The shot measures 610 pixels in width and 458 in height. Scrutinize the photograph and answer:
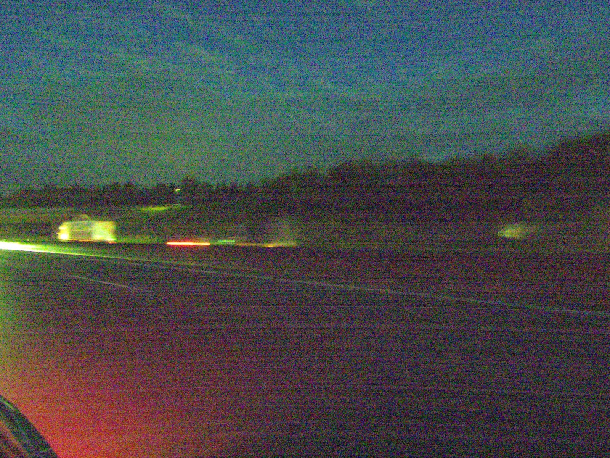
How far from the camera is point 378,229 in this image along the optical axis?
39.5 meters

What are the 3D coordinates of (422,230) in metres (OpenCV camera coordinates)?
(11.35, 0.12, 36.48)

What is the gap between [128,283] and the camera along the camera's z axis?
38.5 ft

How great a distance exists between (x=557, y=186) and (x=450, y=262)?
26.6 meters

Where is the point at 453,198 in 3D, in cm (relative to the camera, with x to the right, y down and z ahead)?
(1443, -291, 3655)

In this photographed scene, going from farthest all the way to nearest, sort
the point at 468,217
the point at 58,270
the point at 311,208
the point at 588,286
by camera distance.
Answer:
1. the point at 311,208
2. the point at 468,217
3. the point at 58,270
4. the point at 588,286

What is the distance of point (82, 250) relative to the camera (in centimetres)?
2778

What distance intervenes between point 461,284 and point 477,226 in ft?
88.1

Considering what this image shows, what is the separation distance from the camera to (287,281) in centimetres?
1128

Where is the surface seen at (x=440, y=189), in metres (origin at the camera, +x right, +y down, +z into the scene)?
(13.23, -3.70, 36.75)

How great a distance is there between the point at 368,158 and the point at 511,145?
1612 cm

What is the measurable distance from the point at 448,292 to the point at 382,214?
34.2 meters

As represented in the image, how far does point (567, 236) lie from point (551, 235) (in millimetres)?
1056

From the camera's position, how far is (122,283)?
461 inches

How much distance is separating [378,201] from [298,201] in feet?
32.5

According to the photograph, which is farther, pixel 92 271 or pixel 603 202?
pixel 603 202

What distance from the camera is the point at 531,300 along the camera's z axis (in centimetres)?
762

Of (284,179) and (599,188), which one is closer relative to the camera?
(599,188)

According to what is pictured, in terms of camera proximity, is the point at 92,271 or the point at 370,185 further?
the point at 370,185

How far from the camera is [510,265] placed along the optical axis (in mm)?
8521

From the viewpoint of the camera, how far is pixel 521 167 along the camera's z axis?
32.6 metres

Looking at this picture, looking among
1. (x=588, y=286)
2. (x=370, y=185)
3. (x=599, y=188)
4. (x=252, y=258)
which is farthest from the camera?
(x=370, y=185)

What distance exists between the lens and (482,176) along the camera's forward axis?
115 ft
